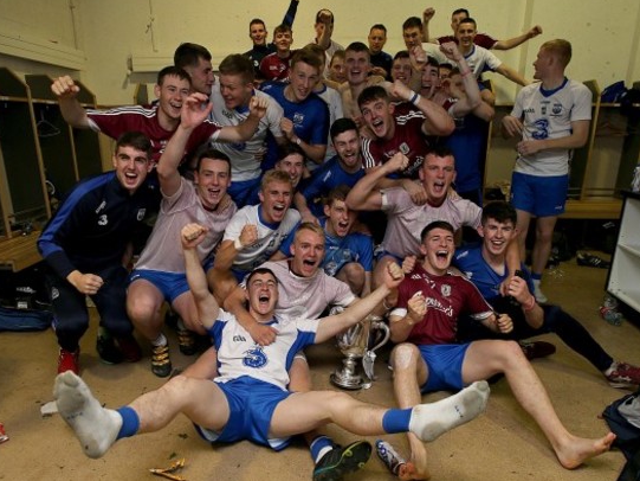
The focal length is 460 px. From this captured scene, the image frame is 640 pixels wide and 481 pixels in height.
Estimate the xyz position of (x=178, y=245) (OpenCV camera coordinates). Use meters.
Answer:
(-0.71, 0.03, 2.32)

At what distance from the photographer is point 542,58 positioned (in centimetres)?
281

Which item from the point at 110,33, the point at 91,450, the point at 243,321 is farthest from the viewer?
the point at 110,33

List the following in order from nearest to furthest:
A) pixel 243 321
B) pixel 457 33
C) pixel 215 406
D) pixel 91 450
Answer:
1. pixel 91 450
2. pixel 215 406
3. pixel 243 321
4. pixel 457 33

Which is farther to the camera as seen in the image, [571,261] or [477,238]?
[571,261]

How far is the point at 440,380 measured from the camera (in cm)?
194

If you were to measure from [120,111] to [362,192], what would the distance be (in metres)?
1.30

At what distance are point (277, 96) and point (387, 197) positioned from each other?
1.00 m

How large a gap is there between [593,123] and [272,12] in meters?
3.29

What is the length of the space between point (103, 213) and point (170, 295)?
500 mm

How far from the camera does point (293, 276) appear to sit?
2.09 m

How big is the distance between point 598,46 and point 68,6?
523cm

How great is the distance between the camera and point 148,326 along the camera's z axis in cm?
219

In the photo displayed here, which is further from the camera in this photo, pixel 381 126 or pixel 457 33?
pixel 457 33

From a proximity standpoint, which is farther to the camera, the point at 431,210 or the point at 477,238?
the point at 477,238

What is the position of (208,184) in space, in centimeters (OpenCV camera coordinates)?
(-53, -27, 223)

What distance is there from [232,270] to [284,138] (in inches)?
32.7

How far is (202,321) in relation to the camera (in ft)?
6.22

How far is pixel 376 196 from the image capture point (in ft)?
7.77

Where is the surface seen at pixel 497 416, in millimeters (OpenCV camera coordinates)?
(742, 733, 1916)

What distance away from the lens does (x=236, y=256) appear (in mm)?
2188

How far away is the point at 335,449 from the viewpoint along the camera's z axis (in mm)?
1538

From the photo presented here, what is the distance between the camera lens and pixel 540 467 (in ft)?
5.33
